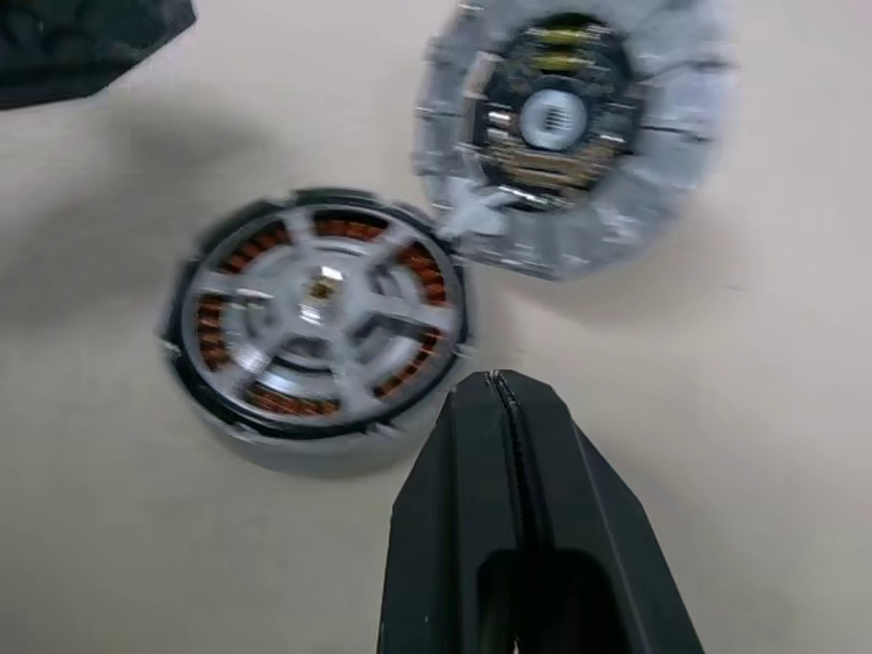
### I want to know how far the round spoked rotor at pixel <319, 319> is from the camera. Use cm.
15.8

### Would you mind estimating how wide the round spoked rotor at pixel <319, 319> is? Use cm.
8.7

